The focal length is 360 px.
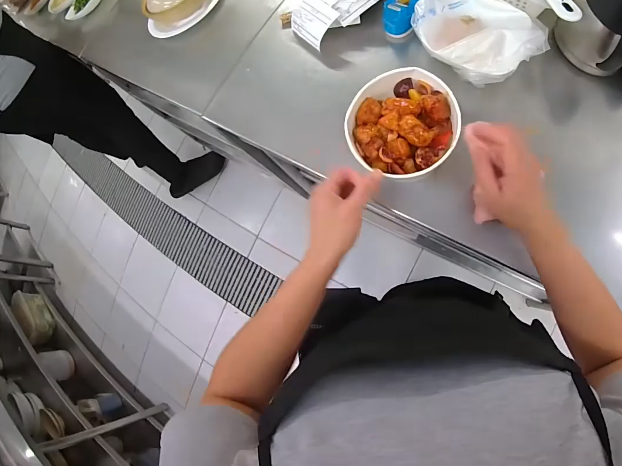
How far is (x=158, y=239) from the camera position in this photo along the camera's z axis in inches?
64.58

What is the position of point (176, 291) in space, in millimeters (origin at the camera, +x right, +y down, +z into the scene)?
(-620, 271, 1550)

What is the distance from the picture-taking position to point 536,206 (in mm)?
297

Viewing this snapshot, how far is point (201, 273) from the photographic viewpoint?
154.2 cm

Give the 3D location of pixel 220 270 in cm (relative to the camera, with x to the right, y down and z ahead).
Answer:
(-39.2, 16.3, 150.7)

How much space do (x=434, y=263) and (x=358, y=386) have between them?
3.664 ft

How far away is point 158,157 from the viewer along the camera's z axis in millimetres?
1519

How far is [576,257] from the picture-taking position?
0.282 meters

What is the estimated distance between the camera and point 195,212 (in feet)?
5.228

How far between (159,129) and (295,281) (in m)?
1.565

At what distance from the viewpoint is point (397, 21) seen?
46.0 cm

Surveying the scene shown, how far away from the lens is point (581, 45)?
1.207 feet

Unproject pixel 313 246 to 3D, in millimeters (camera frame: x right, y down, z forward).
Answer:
(3, 14, 381)

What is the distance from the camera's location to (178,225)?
163.6cm

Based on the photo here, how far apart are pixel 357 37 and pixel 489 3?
0.720 feet

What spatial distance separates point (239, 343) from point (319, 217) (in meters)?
0.162
